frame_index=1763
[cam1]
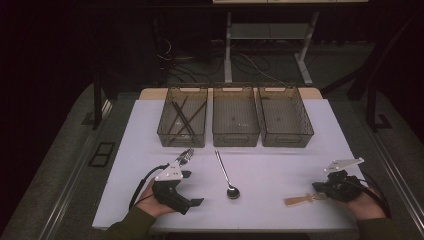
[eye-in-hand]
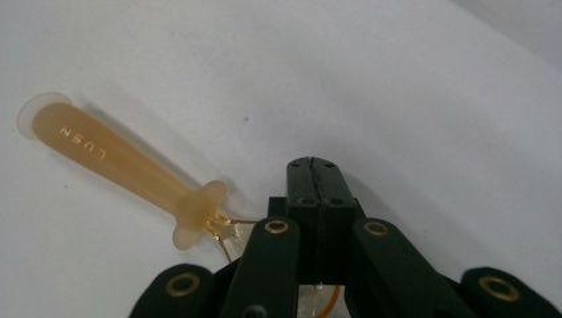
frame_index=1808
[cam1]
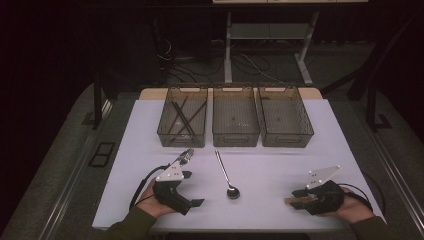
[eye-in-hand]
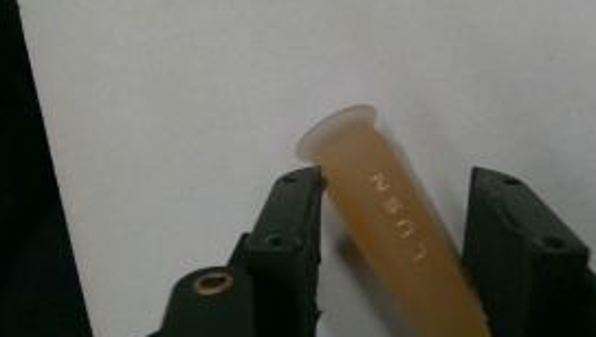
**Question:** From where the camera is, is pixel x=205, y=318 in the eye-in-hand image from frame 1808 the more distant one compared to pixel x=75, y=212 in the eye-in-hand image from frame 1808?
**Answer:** No.

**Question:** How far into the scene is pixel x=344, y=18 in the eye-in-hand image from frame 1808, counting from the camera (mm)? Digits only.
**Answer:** 133

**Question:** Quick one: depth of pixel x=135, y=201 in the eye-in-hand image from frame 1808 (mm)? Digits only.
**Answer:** 125

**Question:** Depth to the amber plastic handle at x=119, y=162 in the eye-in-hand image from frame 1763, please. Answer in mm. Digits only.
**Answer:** 115

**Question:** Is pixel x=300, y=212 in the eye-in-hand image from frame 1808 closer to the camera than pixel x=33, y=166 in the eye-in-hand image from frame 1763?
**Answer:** Yes.

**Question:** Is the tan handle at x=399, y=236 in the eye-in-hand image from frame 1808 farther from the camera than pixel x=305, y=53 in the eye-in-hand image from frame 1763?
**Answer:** No.

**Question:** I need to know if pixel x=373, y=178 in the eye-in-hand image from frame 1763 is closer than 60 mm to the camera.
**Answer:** No.

